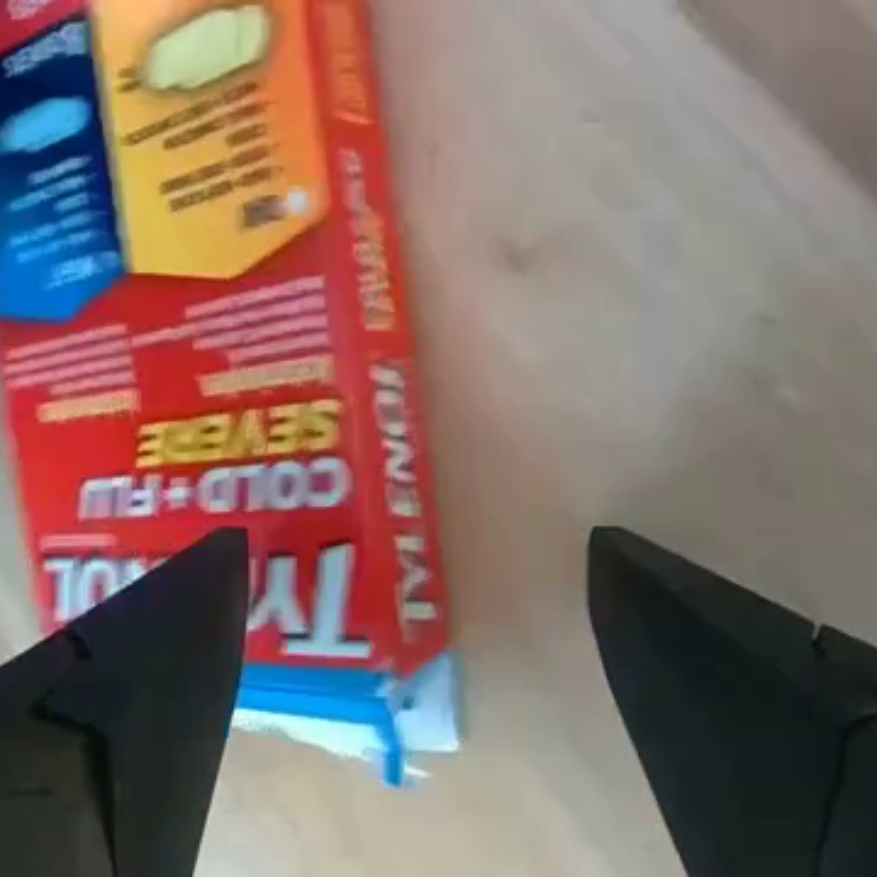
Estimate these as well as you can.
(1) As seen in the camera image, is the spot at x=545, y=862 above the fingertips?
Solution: no
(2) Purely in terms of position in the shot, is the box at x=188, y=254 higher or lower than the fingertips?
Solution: higher
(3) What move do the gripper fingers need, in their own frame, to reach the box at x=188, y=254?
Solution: left: 36 millimeters, up: 40 millimeters, forward: 23 millimeters
